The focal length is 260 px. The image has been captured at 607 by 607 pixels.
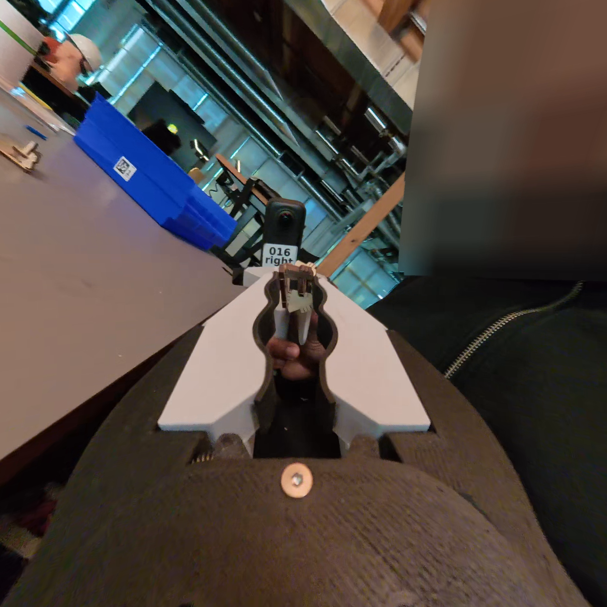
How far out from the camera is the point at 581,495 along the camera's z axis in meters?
0.126

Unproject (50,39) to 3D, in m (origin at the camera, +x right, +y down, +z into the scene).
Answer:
(-1.883, -1.957, 1.924)

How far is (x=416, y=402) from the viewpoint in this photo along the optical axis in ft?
0.228

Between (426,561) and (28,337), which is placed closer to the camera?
(426,561)

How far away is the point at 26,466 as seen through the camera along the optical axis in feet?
0.277

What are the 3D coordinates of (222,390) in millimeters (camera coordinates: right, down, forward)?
(-22, 24, 72)

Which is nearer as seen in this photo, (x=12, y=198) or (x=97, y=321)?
(x=97, y=321)

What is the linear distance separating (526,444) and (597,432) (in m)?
0.032

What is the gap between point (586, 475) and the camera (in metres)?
0.129

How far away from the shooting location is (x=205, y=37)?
461.9 cm

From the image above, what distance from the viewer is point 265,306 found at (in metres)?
0.105

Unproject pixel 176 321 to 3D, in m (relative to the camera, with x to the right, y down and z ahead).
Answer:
(-0.110, 0.016, 0.225)

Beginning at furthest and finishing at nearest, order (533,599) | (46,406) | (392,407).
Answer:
1. (46,406)
2. (392,407)
3. (533,599)

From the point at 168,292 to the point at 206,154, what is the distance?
414.0 cm

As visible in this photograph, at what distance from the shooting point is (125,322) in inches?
6.68

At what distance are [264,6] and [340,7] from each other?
2173mm

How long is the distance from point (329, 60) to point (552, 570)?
4.678 meters

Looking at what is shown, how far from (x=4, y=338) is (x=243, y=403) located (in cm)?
10.9

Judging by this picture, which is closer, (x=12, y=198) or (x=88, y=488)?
(x=88, y=488)

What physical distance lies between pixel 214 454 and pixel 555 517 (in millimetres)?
167

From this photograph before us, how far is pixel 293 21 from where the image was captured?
328.6 cm

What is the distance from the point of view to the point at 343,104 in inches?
150.17

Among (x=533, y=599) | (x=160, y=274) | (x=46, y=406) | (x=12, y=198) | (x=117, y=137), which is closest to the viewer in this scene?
(x=533, y=599)
